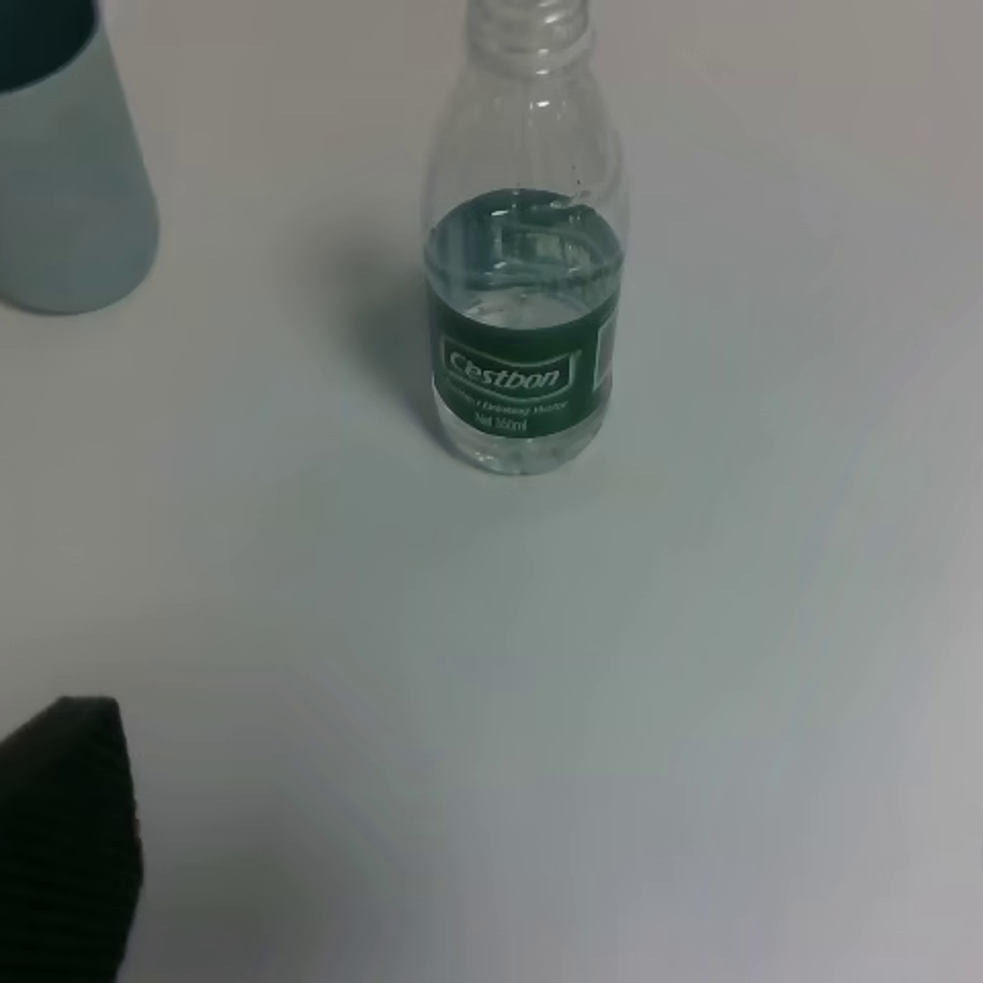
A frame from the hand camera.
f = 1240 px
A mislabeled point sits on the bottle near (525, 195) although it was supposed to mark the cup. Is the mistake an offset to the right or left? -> Right
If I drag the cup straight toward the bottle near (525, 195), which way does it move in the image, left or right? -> Right
